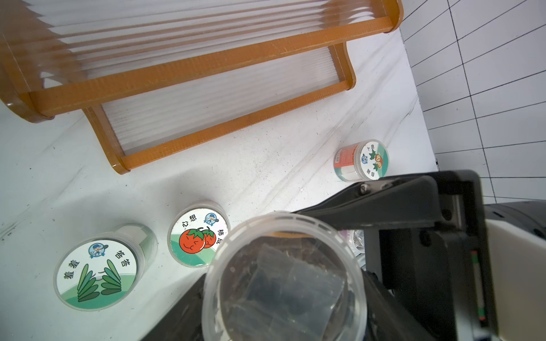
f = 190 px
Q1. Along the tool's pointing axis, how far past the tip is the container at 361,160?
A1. 282 mm

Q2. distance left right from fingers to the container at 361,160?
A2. right: 154 mm

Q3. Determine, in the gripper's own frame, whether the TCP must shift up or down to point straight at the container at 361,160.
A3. down

